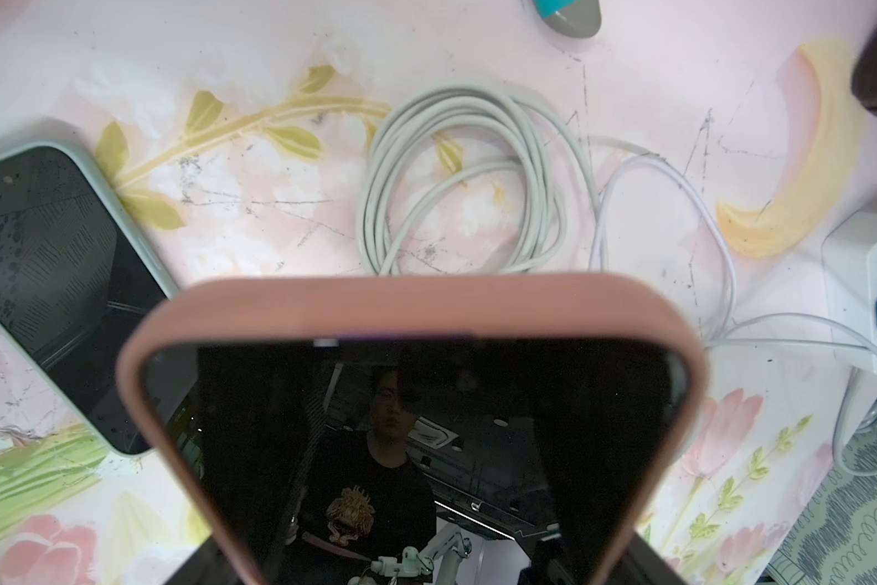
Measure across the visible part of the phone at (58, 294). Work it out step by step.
True size ≈ 7.9 cm
Opposite edges: (9, 338), (136, 225)
Size in pixels = √((136 - 9)² + (338 - 225)²) = 170 px
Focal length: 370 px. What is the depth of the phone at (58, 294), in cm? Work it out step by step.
Distance = focal length · true size / size in pixels = 370 · 7.9 / 170 = 17.2 cm
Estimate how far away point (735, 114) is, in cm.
26.7
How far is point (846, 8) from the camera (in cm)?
26.6
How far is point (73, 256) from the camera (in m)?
0.17
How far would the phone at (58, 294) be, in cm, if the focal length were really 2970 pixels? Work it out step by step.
Distance = focal length · true size / size in pixels = 2970 · 7.9 / 170 = 138.0 cm
